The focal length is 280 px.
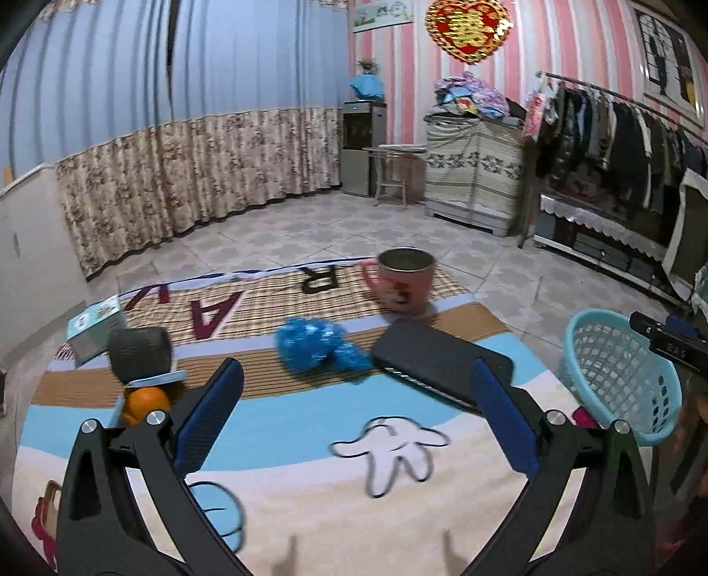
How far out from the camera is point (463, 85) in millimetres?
1614

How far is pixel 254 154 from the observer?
88.36 inches

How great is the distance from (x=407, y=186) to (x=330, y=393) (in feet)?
8.547

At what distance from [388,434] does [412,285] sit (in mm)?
180

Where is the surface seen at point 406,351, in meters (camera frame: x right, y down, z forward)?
(0.057, 0.068, 0.291)

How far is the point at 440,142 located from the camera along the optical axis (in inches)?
74.57

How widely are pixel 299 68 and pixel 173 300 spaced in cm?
276.4

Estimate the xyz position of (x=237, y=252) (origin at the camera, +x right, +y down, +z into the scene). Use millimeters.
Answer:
(-754, -225, 1682)

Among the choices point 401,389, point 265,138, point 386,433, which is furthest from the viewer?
point 265,138

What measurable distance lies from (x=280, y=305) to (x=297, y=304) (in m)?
0.025

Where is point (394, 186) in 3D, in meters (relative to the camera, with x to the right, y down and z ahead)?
(0.396, -0.981, 2.547)

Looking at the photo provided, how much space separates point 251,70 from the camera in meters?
1.783

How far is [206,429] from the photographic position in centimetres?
7.3

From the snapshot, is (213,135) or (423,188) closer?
(213,135)

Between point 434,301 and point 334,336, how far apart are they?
0.585 ft

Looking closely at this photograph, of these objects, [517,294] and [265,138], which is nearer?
[517,294]

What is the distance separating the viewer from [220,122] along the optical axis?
1.855 metres

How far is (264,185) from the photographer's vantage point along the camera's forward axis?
8.108 feet

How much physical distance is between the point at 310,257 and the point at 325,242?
0.762 ft

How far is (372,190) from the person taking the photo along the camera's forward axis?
278.2 centimetres

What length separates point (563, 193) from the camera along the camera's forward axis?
64.34 inches

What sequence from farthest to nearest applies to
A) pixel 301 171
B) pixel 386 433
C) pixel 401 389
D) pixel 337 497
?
pixel 301 171 → pixel 401 389 → pixel 386 433 → pixel 337 497

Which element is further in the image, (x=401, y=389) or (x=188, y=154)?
(x=188, y=154)
